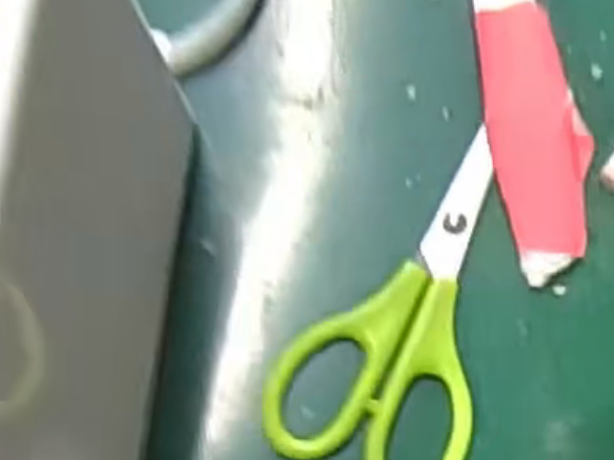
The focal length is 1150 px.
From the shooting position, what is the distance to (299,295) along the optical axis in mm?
348

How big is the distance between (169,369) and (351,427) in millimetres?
54

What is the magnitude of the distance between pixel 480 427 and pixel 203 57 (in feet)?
0.439

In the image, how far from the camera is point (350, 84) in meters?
0.360

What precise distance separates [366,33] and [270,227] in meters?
0.068

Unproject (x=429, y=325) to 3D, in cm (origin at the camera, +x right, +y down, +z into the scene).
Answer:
(3.5, 2.7, 32.6)

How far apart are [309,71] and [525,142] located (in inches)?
2.79

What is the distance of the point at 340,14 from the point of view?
14.21 inches

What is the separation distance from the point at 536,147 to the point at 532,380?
68 millimetres

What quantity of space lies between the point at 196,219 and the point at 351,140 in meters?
0.055

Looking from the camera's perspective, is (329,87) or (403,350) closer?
(403,350)

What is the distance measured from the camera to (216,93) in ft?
1.144

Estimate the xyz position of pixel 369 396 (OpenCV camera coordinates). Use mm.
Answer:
(17, 47, 321)

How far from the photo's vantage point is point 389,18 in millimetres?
363

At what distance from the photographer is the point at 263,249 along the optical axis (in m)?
0.345

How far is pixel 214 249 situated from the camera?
1.114 feet

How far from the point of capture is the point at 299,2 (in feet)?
1.175

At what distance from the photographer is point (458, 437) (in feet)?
1.051

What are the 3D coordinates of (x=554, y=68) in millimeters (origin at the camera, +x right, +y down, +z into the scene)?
(72, -47, 332)
